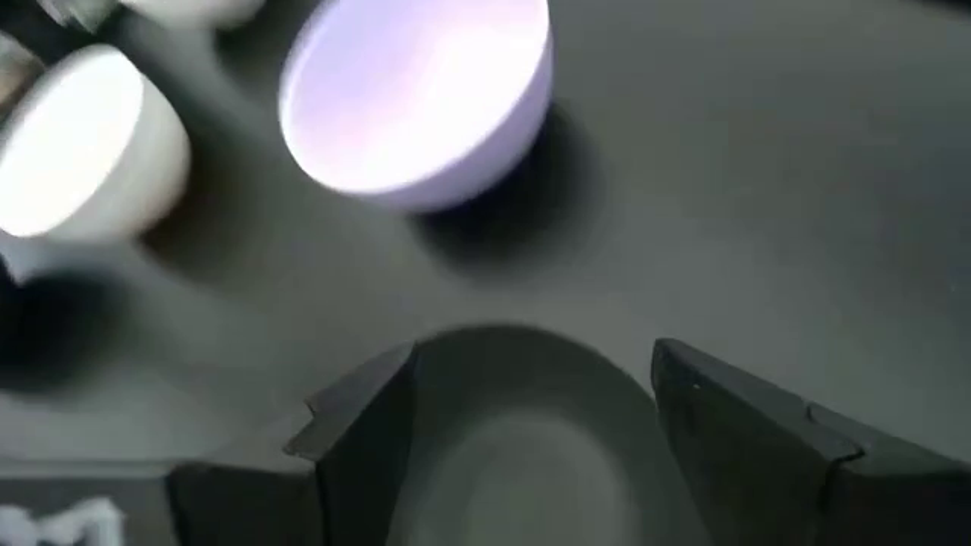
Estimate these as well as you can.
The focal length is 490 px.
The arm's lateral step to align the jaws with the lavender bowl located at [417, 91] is 5.5 cm left.
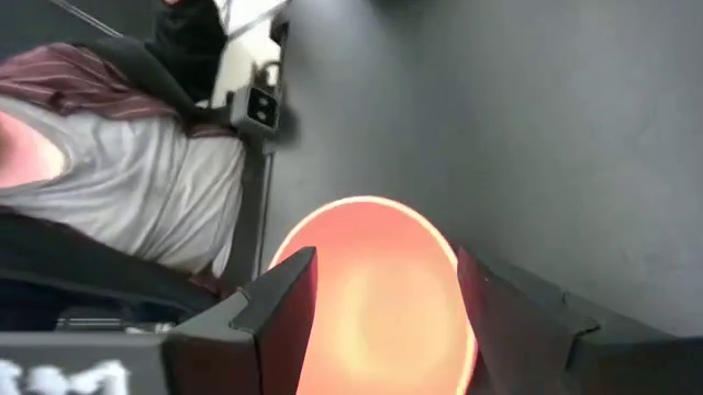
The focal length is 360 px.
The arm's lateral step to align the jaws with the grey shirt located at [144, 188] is 25.3 cm left.
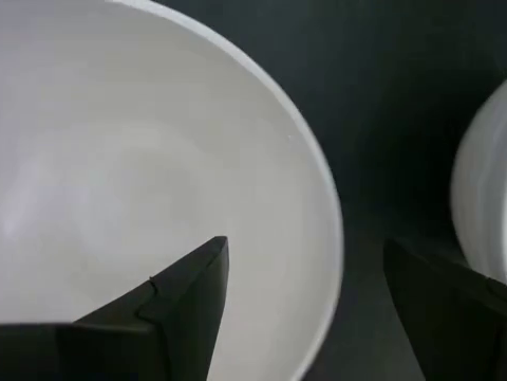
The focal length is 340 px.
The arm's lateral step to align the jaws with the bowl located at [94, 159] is 10.9 cm left.
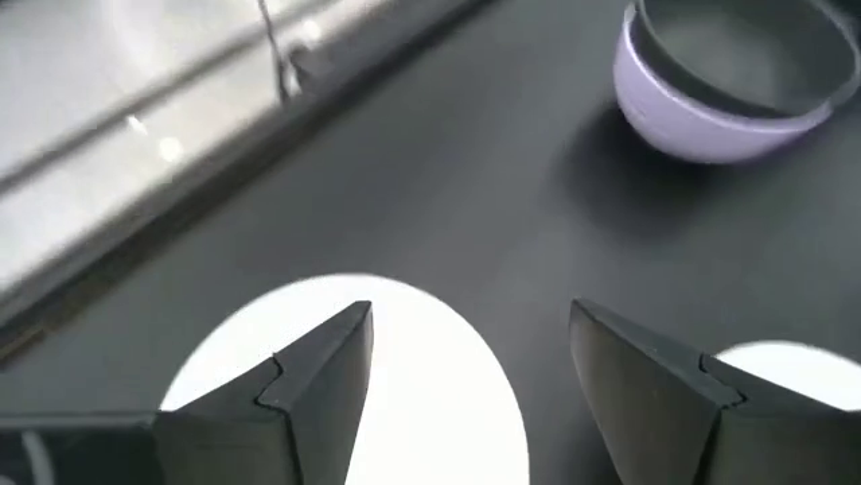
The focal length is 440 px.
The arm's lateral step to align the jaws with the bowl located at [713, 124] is 17.9 cm right.
